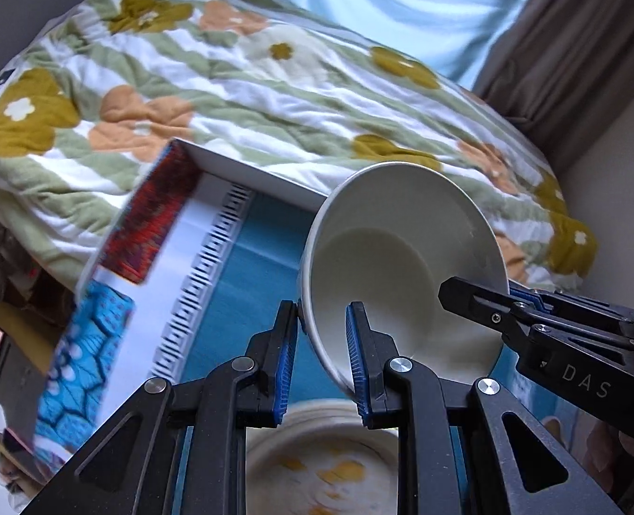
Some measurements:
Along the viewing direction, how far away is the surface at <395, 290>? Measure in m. 0.155
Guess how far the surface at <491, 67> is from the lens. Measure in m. 0.892
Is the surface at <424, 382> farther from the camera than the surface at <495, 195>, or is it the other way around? surface at <495, 195>
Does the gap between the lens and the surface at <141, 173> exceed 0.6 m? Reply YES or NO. NO
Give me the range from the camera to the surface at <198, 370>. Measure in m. 0.224
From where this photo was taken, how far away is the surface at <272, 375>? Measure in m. 0.076
